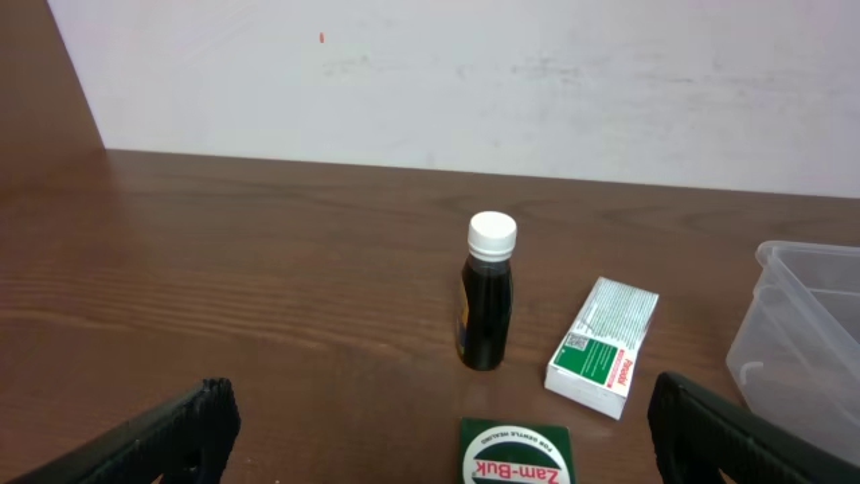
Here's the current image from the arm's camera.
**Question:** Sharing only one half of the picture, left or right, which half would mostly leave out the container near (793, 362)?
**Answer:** left

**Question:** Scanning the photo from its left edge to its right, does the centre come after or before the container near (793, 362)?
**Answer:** before

